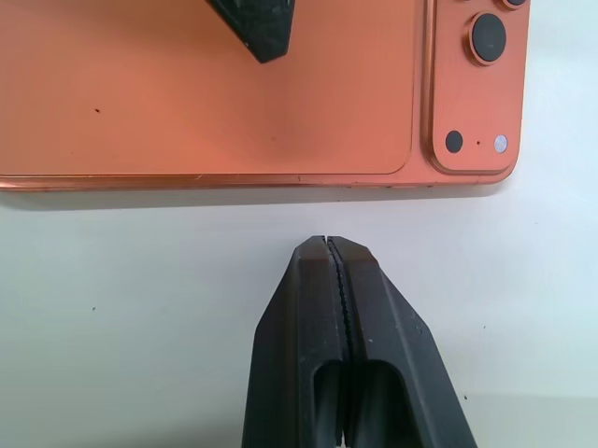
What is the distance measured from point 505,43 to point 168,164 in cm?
11.7

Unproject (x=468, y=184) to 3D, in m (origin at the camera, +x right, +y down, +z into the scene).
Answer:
(0.061, -0.014, 0.128)

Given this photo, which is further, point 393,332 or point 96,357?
point 96,357

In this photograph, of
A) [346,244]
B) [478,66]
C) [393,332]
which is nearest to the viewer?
[393,332]

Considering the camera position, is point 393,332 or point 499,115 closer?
point 393,332

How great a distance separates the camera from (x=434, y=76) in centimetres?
11.7

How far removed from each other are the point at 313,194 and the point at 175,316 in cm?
5.3

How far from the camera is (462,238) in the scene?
0.133m

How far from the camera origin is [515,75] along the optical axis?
4.99 inches

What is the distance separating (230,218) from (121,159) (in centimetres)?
3.2

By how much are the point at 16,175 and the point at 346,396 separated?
0.285 ft

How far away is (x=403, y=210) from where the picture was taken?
4.99 inches

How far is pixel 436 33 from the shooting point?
11.6cm

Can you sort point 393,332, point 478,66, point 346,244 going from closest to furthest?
point 393,332 → point 346,244 → point 478,66

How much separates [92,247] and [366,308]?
2.78 inches

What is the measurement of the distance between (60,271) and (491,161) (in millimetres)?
133

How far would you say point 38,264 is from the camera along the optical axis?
3.49 inches

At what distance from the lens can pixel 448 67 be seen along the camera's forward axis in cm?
11.8

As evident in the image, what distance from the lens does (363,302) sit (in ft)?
0.214

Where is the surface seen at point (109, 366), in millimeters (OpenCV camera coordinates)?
(-46, 36, 92)

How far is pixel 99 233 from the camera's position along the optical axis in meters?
0.094

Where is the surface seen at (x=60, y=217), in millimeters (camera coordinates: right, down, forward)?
(-59, -2, 91)
